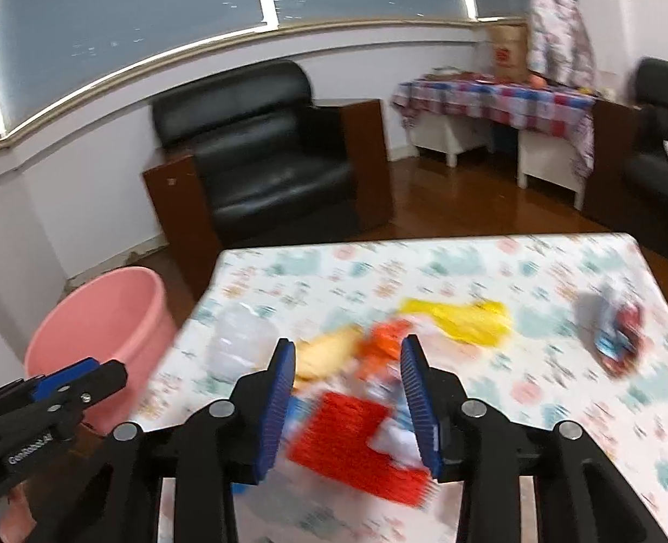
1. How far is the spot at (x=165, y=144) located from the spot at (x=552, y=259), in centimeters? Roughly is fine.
~155 cm.
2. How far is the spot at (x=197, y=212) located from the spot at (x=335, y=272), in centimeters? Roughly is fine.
~83 cm.
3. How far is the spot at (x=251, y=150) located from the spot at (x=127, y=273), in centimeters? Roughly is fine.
~116 cm.
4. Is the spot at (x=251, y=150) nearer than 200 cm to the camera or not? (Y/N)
Y.
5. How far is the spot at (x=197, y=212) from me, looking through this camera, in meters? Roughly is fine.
~1.03 m.
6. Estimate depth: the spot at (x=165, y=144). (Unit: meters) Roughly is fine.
~1.32 m.
